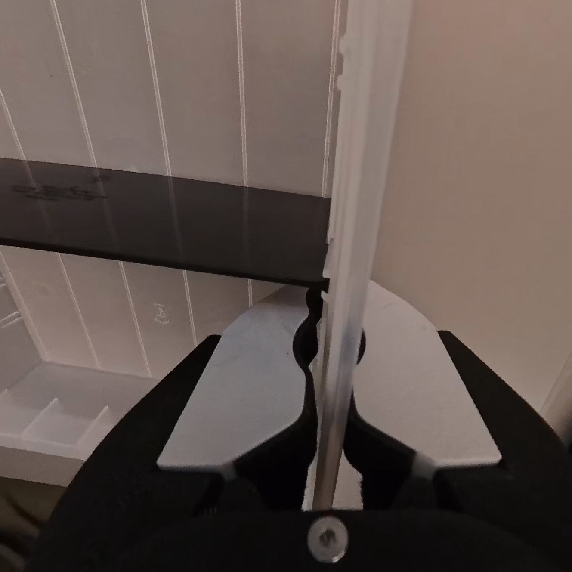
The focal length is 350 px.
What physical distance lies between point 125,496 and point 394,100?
3.09 inches

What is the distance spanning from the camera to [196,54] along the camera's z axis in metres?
0.140

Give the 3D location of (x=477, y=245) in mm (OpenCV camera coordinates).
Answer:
(88, -18, 147)

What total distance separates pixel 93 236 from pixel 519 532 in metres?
0.125

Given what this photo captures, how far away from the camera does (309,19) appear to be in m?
0.125

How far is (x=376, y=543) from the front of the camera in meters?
0.047

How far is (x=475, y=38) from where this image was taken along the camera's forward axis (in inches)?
4.48

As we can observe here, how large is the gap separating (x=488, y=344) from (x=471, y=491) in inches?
5.40

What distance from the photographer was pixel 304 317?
0.334 ft

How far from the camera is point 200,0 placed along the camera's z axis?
0.431 ft

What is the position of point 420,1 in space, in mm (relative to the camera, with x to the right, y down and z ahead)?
(46, -95, 114)

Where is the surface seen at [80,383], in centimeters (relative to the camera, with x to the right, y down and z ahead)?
(-12.7, 6.2, 23.8)

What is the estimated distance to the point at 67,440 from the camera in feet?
0.686

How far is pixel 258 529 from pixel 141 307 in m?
0.176

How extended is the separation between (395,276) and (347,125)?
11.8 centimetres

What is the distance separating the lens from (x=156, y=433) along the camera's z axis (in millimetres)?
73

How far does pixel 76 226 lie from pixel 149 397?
0.066 metres

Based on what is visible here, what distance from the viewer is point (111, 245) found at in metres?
0.109
